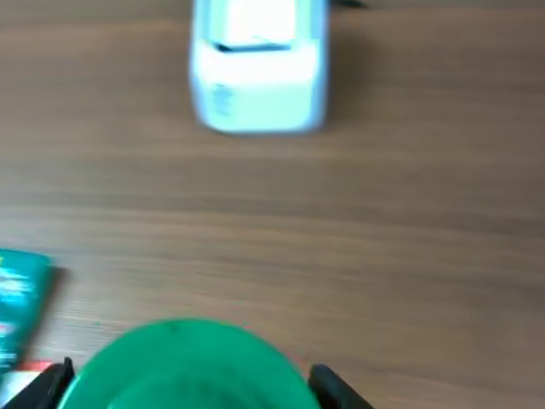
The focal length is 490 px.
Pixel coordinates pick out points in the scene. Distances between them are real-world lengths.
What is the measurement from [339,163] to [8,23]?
40.2cm

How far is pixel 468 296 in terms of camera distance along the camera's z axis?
0.319m

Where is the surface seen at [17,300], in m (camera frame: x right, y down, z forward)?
(-0.173, 0.066, 0.304)

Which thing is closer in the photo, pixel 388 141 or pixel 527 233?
pixel 527 233

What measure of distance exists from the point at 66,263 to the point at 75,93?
0.186 metres

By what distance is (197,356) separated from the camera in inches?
3.07

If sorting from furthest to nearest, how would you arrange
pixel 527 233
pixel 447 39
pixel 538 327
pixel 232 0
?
1. pixel 447 39
2. pixel 232 0
3. pixel 527 233
4. pixel 538 327

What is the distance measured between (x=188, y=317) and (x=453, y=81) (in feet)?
0.931

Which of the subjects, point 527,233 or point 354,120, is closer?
point 527,233

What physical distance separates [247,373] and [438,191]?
1.016ft

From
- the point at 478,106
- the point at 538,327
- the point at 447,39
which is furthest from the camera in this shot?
the point at 447,39

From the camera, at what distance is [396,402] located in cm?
28.5

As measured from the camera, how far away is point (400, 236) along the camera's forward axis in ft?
1.127

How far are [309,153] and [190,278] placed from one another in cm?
13.7

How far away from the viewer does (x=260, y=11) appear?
36.9cm

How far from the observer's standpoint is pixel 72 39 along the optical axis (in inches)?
19.27

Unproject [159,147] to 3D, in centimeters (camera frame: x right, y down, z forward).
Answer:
(-9.6, -4.9, 40.0)

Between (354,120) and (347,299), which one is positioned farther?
(354,120)

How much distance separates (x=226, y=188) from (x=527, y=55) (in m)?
0.269

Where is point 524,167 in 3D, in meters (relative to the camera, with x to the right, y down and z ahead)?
(0.172, -0.025, 0.370)

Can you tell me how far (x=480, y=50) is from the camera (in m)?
0.438

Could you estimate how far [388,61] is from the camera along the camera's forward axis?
1.437 ft

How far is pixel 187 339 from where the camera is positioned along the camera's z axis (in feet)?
0.264
